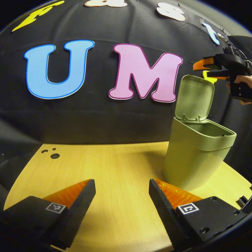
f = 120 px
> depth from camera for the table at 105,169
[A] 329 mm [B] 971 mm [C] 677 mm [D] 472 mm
D
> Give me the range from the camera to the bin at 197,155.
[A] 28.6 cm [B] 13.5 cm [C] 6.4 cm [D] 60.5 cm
A
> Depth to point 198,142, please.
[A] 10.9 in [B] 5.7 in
A
